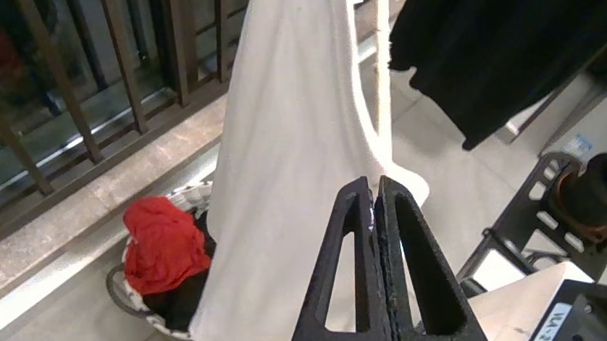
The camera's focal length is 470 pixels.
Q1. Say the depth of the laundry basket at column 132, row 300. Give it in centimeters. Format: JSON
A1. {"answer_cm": 98.9}

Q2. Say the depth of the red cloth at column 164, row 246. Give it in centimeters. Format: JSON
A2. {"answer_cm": 100.3}

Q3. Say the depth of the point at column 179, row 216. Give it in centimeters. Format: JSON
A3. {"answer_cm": 105.4}

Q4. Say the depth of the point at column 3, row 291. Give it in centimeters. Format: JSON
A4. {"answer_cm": 98.6}

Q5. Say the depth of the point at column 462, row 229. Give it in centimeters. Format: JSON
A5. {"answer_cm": 149.9}

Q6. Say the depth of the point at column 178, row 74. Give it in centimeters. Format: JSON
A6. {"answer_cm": 113.9}

